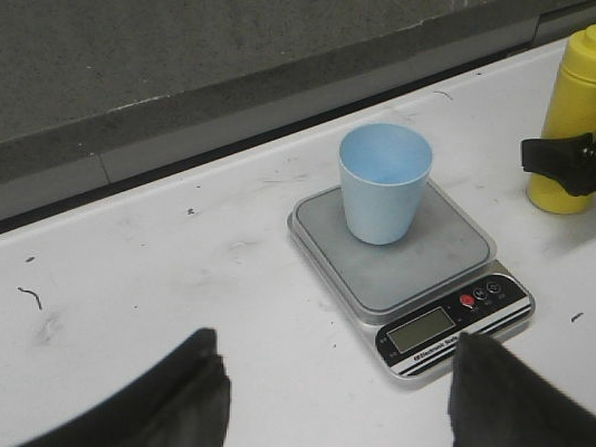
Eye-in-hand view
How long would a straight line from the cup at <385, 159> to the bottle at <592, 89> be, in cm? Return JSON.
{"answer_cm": 17.6}

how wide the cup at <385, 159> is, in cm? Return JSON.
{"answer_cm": 6.4}

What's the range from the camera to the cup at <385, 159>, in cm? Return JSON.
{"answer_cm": 46.1}

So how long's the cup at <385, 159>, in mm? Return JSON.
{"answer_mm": 100}

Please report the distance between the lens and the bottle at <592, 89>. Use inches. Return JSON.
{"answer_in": 17.7}

